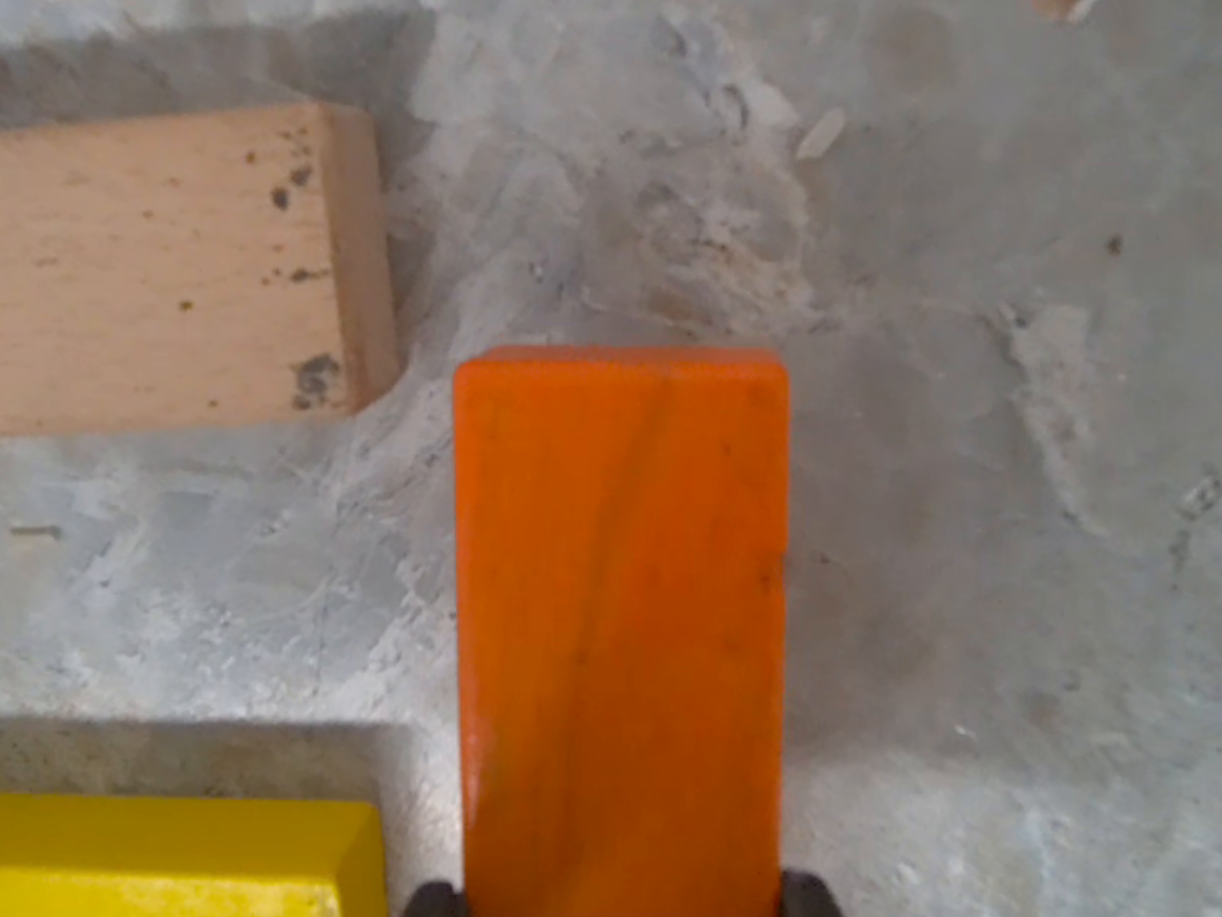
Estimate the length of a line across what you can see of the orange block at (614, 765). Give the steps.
Real size ≈ 2.7 cm
Opposite edges: (460, 765), (779, 767)
Apparent size = √((779 − 460)² + (767 − 765)²) = 319 px
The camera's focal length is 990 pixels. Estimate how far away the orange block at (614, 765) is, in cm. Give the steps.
Depth = focal length × real size ÷ apparent size = 990 × 2.7 ÷ 319 = 8.4 cm
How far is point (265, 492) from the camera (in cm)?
12.0
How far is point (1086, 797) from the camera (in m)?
0.117
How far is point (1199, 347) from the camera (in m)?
0.109
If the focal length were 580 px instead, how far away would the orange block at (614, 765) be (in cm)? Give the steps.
Depth = focal length × real size ÷ apparent size = 580 × 2.7 ÷ 319 = 4.9 cm
